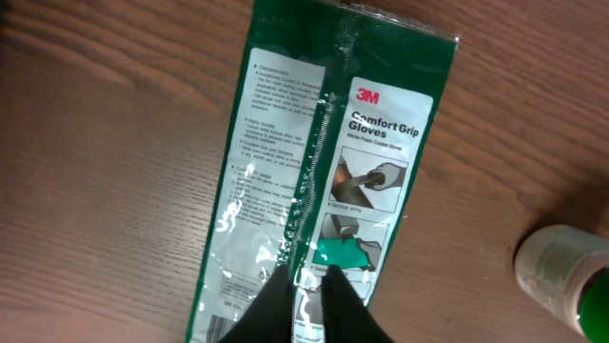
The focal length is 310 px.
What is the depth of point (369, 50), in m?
0.208
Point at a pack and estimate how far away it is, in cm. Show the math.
Pixel: (345, 67)
Endpoints: (222, 163), (405, 200)
Apparent size = sqrt((405 - 222)**2 + (200 - 163)**2) = 187 px
Physical size ~ 13.4 cm
Depth = focal length * physical size / apparent size = 310 * 13.4 / 187 = 22.2 cm
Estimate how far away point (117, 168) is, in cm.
21.8
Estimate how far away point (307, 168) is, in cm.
21.1
